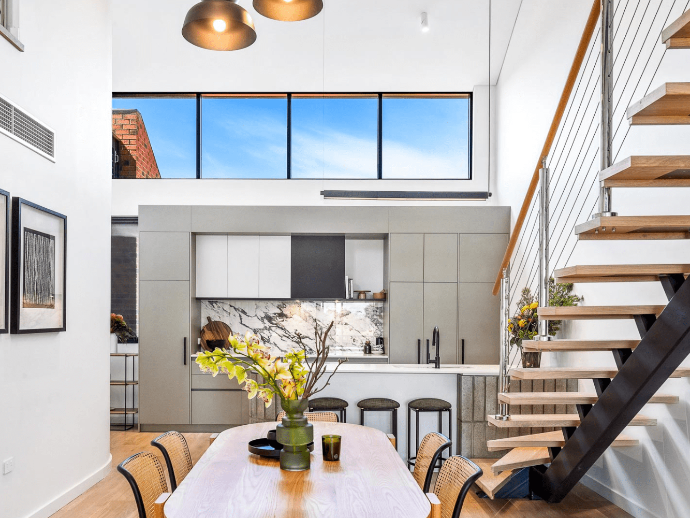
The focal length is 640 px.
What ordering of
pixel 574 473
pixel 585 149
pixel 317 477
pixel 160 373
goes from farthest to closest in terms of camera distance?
pixel 160 373 → pixel 585 149 → pixel 574 473 → pixel 317 477

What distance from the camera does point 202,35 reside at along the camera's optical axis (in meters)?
2.93

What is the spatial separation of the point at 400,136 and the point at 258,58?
72.6 inches

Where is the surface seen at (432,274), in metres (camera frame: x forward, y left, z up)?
(6.75, -0.93, -0.17)

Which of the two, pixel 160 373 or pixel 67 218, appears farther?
pixel 160 373

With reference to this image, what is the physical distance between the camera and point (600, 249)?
14.8ft

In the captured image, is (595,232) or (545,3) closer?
(595,232)

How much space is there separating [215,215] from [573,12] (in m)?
3.96

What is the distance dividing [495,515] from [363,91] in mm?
5031

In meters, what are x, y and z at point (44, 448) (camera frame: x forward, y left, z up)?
(3.96, 1.85, -1.17)

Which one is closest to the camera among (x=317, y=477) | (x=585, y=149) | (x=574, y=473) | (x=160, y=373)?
(x=317, y=477)

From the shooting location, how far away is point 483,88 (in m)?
7.42

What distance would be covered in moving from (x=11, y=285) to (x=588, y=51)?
4.22 metres

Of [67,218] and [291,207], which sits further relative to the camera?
[291,207]

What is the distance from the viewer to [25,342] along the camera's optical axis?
375 centimetres

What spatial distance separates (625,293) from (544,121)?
1.96m

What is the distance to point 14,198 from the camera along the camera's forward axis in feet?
12.0

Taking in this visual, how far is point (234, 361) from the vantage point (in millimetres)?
2653

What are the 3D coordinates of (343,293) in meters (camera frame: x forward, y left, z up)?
(7.12, 0.02, -0.38)

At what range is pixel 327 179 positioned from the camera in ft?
24.4

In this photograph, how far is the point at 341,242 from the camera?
23.4 ft

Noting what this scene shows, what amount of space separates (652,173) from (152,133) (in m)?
6.22

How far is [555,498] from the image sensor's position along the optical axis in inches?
168
